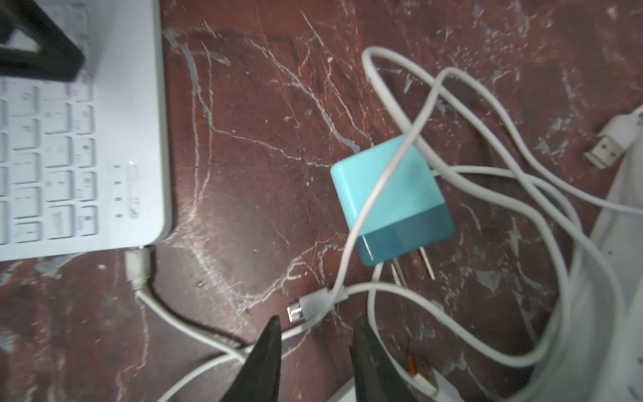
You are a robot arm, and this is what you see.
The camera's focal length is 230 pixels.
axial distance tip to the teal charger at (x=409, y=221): 0.018 m
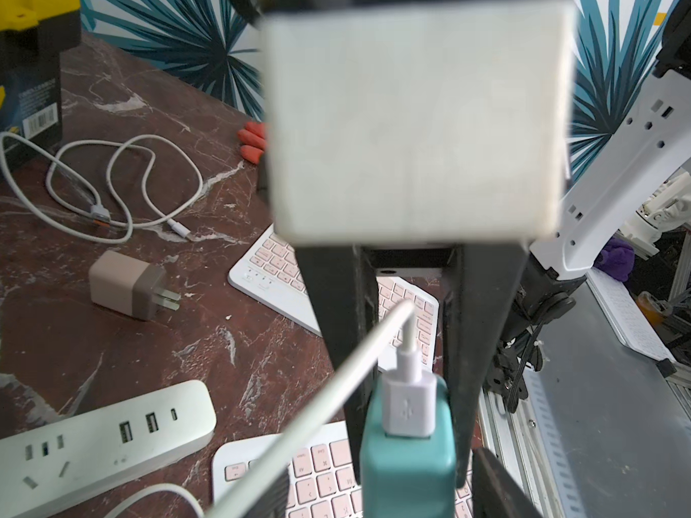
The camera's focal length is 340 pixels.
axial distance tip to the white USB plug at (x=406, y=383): 0.005 m
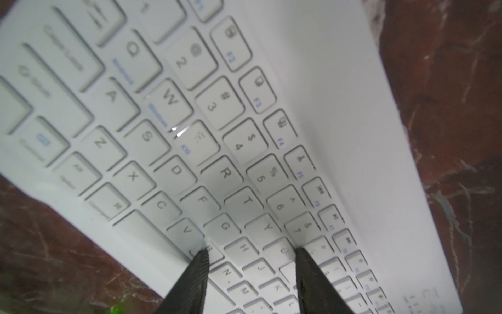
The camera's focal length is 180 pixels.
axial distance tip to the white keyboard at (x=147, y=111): 0.005 m
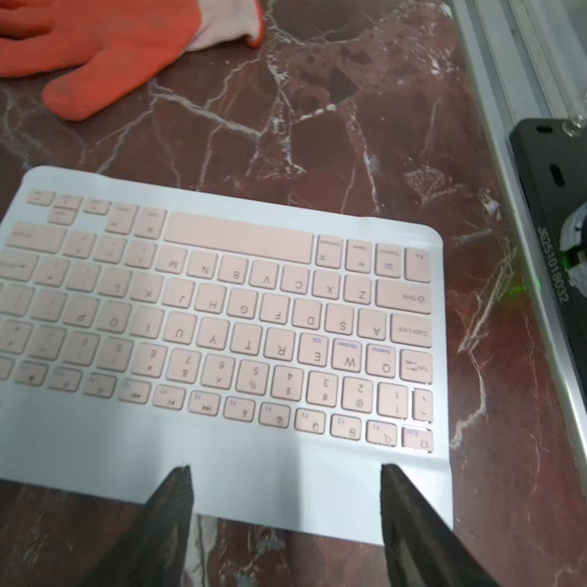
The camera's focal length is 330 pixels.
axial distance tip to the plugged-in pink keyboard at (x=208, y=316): 0.083 m
